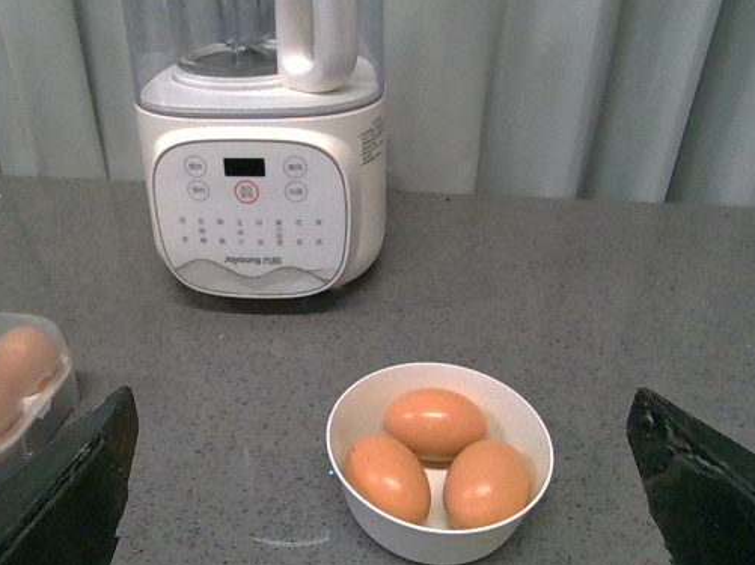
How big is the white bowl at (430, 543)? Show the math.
Physical span ≈ 11.6 cm
Edge pixels: (350, 387), (517, 526)
Span in pixels = sqrt((517 - 350)^2 + (526 - 387)^2) = 217 px
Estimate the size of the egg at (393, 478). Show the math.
Physical span ≈ 5.0 cm
Edge pixels: (351, 447), (429, 506)
Span in pixels = sqrt((429 - 351)^2 + (506 - 447)^2) = 98 px
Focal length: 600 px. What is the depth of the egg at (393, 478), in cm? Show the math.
Distance from the camera = focal length * physical span / span in pixels = 600 * 5.0 / 98 = 30.6 cm
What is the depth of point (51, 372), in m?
0.389
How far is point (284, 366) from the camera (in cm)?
44.4
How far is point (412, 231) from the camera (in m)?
0.636
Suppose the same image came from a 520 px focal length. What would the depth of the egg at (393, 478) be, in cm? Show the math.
Distance from the camera = focal length * physical span / span in pixels = 520 * 5.0 / 98 = 26.5 cm
